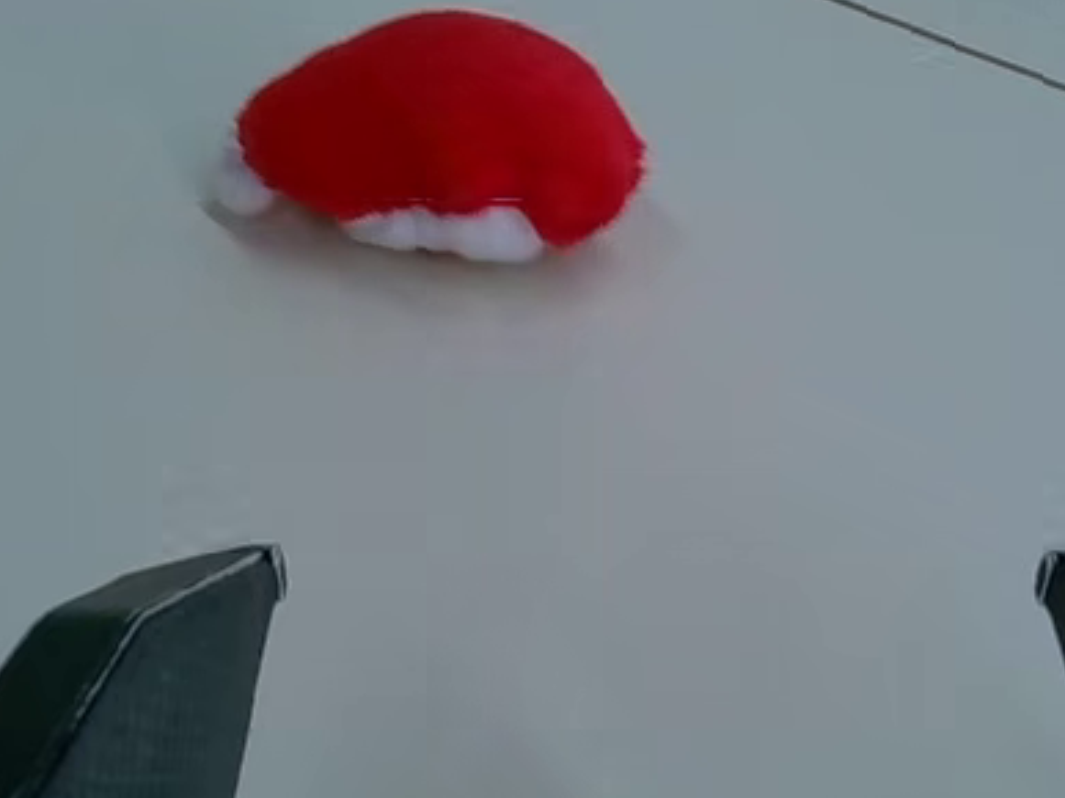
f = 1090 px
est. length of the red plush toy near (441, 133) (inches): 3.2
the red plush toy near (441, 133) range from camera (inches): 8.1
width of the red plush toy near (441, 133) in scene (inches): 1.9
